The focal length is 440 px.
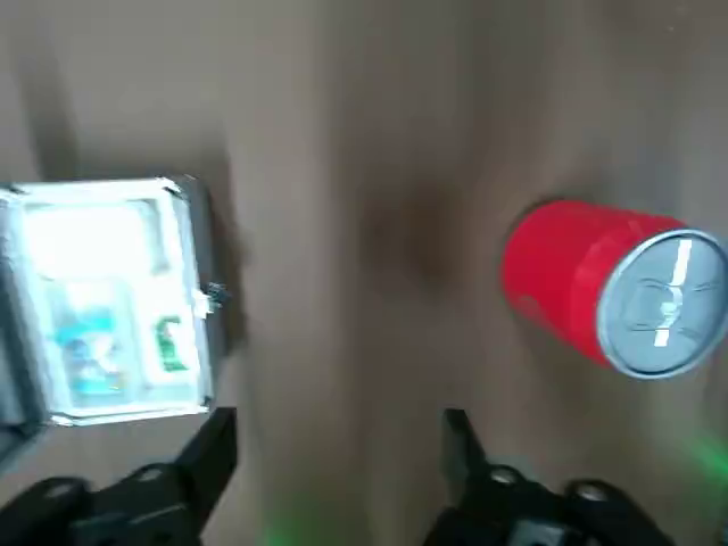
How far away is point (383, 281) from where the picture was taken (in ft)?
2.00

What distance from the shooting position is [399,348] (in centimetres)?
64.0

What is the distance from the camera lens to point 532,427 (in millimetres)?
718

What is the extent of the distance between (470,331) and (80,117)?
567 millimetres

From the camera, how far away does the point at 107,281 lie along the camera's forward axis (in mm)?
454

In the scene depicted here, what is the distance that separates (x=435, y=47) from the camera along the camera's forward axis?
54.2cm

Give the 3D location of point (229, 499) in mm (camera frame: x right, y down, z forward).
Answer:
(-205, 331, 657)

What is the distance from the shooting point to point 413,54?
539 millimetres

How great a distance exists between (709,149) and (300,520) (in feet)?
2.73

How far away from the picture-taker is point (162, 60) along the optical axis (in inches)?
19.53

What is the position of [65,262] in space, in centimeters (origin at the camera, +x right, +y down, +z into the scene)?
(-29.8, -1.7, 43.4)

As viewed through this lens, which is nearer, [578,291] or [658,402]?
[578,291]

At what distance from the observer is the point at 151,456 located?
2.030 feet

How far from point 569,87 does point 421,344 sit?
40.3 centimetres

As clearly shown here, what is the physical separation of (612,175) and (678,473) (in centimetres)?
57.9

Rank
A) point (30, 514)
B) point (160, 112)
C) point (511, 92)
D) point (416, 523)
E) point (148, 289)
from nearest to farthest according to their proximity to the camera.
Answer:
point (30, 514) → point (148, 289) → point (160, 112) → point (511, 92) → point (416, 523)

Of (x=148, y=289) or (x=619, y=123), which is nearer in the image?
(x=148, y=289)

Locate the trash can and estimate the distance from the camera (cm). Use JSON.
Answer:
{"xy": [603, 298], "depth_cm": 44.9}
